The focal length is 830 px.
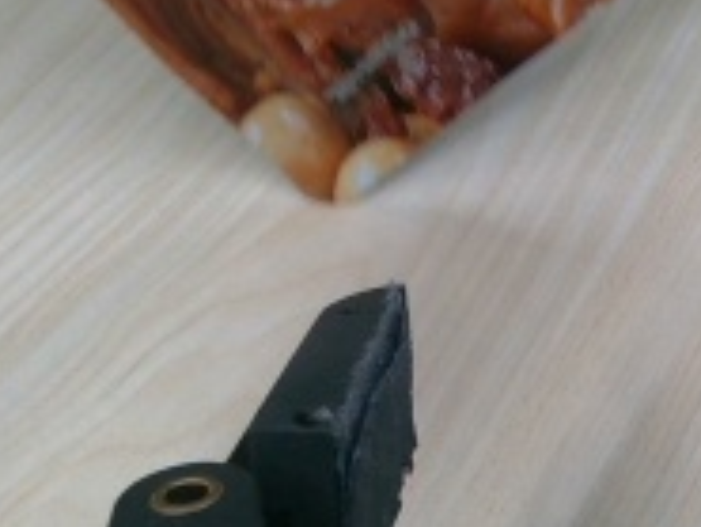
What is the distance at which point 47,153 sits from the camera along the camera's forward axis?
22.2 cm

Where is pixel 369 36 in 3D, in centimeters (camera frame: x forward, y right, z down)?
(17.9, 0.5, -4.8)

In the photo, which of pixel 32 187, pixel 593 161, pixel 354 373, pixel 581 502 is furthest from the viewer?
pixel 32 187

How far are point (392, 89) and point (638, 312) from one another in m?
0.072

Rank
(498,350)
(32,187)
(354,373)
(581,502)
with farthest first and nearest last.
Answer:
(32,187) > (498,350) > (581,502) > (354,373)

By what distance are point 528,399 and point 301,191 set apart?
7.6 centimetres

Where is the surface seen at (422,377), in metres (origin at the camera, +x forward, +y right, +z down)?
(0.167, 0.015, 0.023)

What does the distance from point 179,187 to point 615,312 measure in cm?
10.7

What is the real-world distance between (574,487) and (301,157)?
96 mm

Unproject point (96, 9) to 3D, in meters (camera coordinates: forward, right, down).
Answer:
(0.252, -0.069, -0.071)

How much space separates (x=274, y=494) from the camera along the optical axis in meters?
0.074

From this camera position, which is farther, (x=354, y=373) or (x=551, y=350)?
(x=551, y=350)

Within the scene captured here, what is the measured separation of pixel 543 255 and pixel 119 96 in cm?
12.0

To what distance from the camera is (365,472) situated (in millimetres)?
78

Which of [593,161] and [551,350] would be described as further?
[593,161]

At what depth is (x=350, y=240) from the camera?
0.623 feet

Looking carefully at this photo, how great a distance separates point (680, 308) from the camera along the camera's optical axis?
16.4 cm

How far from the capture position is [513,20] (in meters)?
0.173

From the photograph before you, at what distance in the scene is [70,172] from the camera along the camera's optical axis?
0.217 metres

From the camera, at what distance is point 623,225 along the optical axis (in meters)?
0.179

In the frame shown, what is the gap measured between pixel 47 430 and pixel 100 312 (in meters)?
0.027

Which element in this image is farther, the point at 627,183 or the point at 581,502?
the point at 627,183

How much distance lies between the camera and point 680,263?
0.171 metres
